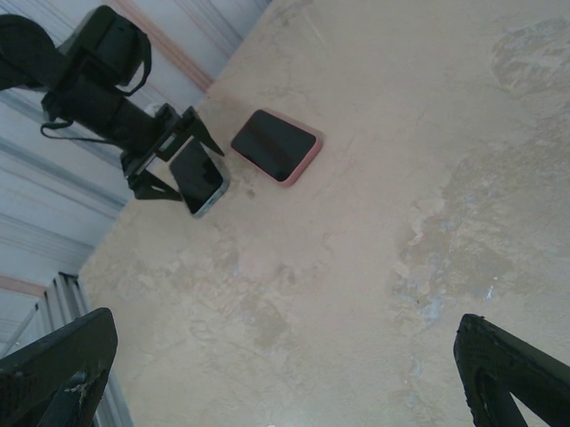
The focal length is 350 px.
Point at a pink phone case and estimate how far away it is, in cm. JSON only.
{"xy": [300, 164], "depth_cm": 41.0}
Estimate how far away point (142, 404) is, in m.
0.409
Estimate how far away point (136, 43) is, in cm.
40.3
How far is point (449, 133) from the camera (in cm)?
32.9
